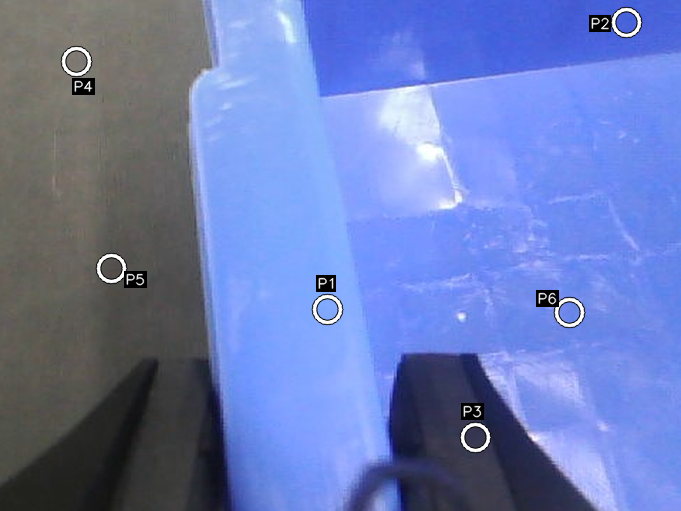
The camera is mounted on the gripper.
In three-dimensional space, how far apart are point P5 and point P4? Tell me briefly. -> Roughly 191 mm.
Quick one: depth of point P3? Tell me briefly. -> 90 mm from the camera.
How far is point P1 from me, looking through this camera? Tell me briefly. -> 105 mm, roughly.
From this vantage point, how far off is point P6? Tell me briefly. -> Depth: 286 mm.
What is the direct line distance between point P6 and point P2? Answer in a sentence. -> It's about 129 mm.
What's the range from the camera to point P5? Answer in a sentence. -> The camera is 466 mm from point P5.
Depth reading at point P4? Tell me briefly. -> About 545 mm from the camera.
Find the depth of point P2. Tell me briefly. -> Roughly 306 mm from the viewpoint.
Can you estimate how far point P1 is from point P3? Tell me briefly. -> Straight line: 28 mm.
